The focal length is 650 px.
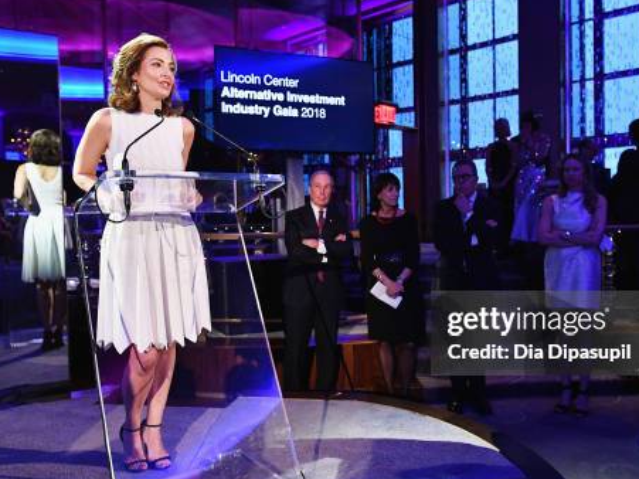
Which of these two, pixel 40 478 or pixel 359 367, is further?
pixel 359 367

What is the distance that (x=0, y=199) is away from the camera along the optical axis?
17.8 feet

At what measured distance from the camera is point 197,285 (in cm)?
177

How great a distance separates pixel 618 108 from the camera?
31.2 feet

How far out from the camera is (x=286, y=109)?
6853 millimetres

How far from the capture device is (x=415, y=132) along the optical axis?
12001 mm

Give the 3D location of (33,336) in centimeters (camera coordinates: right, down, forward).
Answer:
(-211, 72, 494)

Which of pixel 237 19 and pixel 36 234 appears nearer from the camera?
pixel 36 234

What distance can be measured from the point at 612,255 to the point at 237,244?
13.9 ft

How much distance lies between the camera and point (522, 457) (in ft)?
6.73

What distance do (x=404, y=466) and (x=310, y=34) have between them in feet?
33.8

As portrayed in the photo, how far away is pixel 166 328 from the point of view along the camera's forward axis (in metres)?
1.70

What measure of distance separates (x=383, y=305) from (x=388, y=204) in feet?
1.86

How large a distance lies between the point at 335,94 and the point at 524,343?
3.64 m

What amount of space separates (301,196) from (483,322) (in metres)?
3.77

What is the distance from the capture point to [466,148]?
11.6 meters

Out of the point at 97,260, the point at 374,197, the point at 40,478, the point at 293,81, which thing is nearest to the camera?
the point at 97,260

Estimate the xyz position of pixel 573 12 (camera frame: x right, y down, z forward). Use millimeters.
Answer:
(3838, -3443, 9683)

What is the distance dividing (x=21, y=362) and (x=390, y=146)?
9.26 meters

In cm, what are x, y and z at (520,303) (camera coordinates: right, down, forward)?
(157, 50, 501)

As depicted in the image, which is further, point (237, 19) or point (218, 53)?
point (237, 19)

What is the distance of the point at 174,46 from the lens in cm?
878

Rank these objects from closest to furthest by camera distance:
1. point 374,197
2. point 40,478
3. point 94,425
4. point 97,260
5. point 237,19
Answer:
point 97,260, point 40,478, point 94,425, point 374,197, point 237,19
